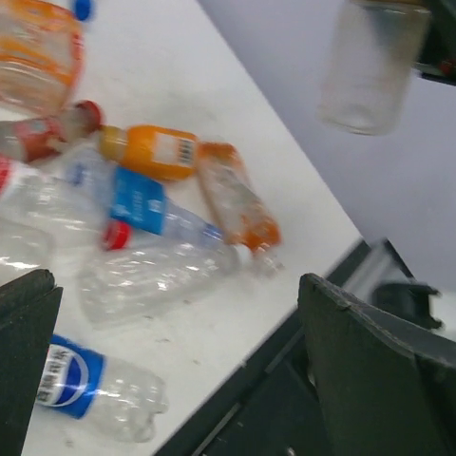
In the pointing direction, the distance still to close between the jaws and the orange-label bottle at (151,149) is 30 centimeters.
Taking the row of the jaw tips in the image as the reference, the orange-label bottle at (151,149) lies above it.
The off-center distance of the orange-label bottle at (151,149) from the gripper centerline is 4 centimeters left.
